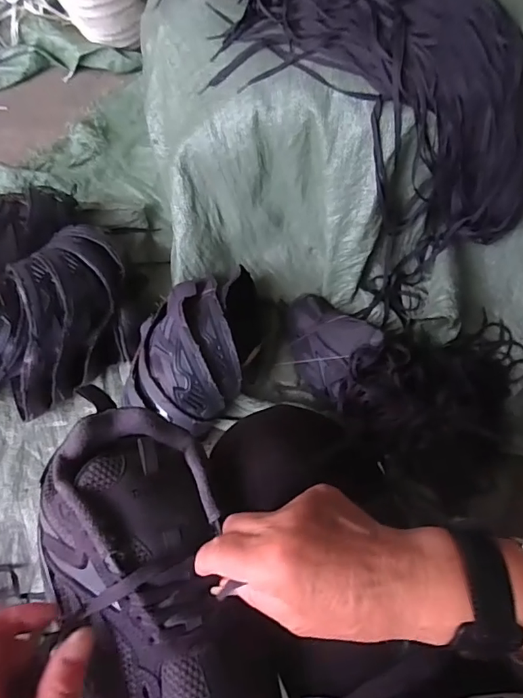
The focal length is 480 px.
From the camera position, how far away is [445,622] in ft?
0.787

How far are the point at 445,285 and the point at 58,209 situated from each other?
25.98 inches

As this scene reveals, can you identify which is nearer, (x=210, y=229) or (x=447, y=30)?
(x=447, y=30)

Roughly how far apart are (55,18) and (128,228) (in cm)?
65.5

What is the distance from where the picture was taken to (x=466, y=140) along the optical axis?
0.686 metres

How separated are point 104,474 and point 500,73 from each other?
2.342ft

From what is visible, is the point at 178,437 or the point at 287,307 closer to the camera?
the point at 178,437

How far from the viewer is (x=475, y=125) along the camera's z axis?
67.6 centimetres

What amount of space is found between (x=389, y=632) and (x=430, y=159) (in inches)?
26.33

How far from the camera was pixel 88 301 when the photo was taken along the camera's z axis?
28.49 inches

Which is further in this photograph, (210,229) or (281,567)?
(210,229)

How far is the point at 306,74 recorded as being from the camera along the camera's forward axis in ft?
2.212

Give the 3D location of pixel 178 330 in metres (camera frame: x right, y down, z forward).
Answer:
(-0.113, -0.025, 0.668)

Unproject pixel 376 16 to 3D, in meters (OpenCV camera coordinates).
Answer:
(0.158, -0.454, 0.659)

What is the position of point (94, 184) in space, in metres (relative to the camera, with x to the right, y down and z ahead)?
(-0.329, -0.324, 0.969)

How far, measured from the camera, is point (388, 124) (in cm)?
67.8

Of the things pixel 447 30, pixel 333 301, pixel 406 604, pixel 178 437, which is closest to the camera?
pixel 406 604

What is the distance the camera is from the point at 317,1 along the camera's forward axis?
2.274 ft

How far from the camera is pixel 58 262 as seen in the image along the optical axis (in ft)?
2.358

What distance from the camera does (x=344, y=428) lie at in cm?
69.9

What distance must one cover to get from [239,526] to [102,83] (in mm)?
1129

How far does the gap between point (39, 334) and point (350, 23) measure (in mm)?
609

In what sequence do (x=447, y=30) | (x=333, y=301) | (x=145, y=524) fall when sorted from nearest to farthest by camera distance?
(x=145, y=524), (x=447, y=30), (x=333, y=301)
